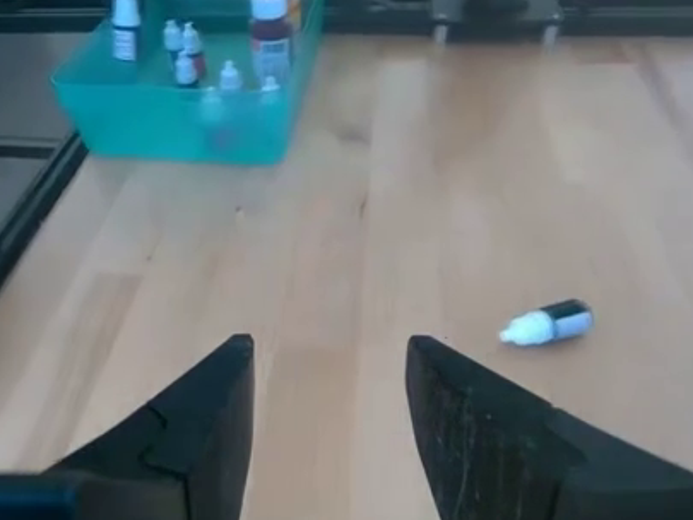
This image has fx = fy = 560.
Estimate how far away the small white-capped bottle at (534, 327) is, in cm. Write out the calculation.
Real size ≈ 5.0 cm
Edges: (499, 336), (590, 313)
Apparent size = sqrt((590 - 499)^2 + (336 - 313)^2) = 94 px
Depth = focal length * real size / apparent size = 560 * 5.0 / 94 = 29.8 cm
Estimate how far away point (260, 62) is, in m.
0.452
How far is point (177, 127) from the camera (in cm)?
42.3
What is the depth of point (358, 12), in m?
0.582
